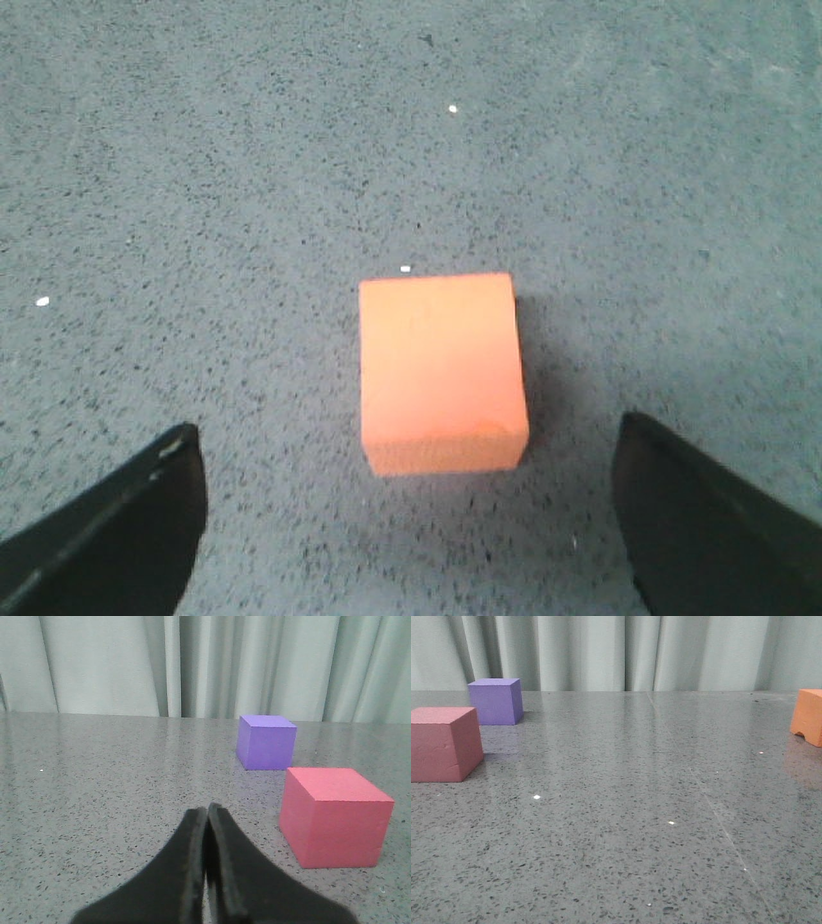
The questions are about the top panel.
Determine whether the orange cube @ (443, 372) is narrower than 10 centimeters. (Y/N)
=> Y.
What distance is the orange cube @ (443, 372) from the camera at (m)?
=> Estimated at 0.229 meters.
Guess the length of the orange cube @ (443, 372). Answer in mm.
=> About 83 millimeters, I think.
